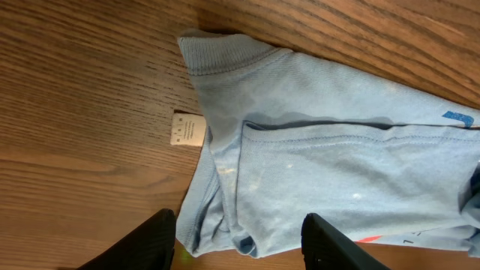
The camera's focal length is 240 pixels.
State the gripper-frame displacement from the fingertips to the small white tag. Give it in inches.
Answer: left 1.3, up 0.3, forward 3.2
